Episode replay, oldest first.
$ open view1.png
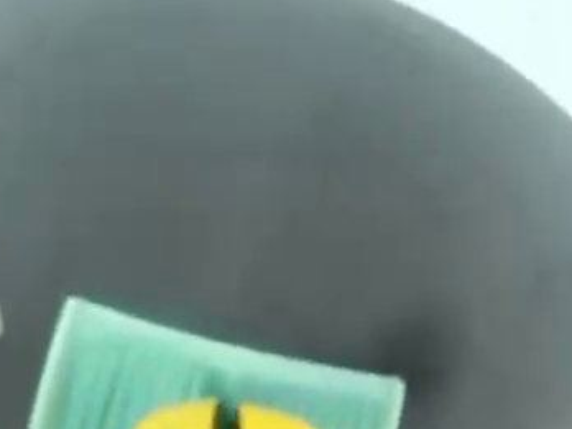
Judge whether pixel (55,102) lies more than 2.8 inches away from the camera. yes
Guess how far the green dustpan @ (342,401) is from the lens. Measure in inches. 4.6
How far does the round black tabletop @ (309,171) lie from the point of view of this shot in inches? 6.5
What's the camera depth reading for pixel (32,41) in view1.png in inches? 6.9
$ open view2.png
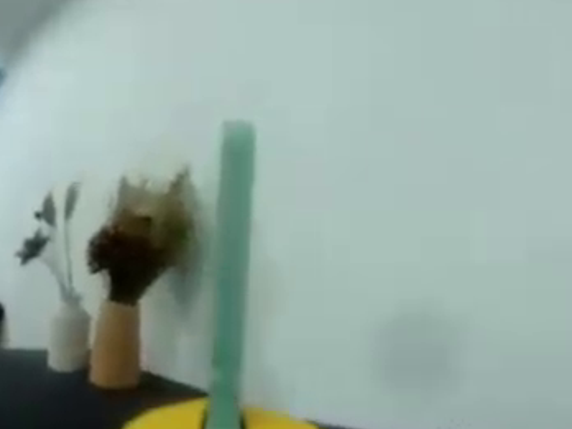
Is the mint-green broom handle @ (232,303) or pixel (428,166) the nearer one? mint-green broom handle @ (232,303)
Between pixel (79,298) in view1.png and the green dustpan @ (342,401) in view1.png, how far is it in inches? 4.5
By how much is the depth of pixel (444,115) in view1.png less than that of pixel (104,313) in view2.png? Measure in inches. 9.8
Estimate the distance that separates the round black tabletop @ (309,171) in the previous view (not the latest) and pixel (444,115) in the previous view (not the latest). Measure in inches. 4.2
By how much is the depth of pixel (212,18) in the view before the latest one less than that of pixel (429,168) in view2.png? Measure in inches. 9.5
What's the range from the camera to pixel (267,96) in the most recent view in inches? 23.1
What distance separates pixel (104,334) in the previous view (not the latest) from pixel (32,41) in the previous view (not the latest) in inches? 8.6
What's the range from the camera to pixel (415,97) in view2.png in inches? 18.5
